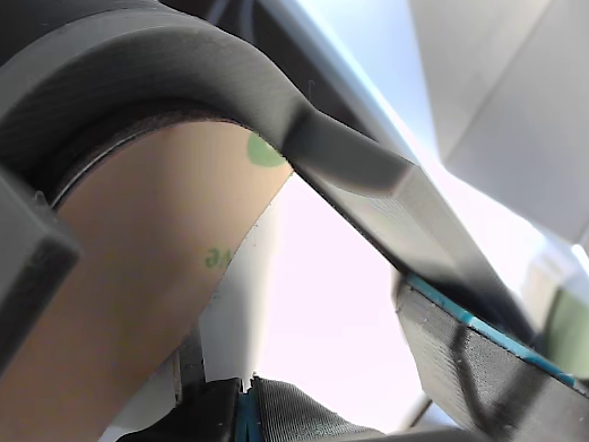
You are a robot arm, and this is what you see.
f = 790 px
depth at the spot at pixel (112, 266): 10.0 centimeters
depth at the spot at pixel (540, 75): 32.4 centimeters
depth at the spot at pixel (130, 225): 9.9 centimeters
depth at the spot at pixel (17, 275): 7.2 centimeters
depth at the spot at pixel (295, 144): 12.1 centimeters
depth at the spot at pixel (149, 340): 11.2 centimeters
